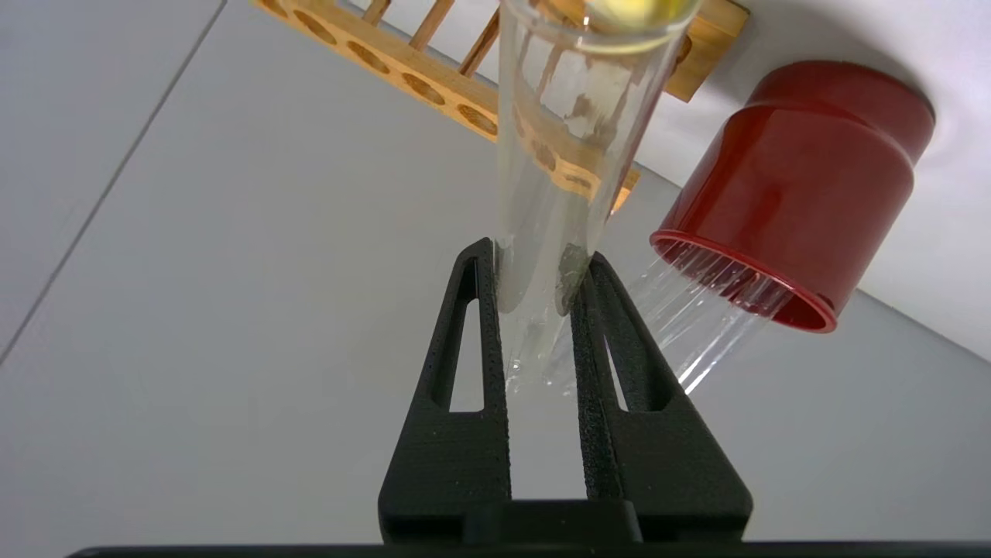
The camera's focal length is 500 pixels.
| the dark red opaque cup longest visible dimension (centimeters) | 11 |
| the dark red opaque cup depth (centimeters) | 18 |
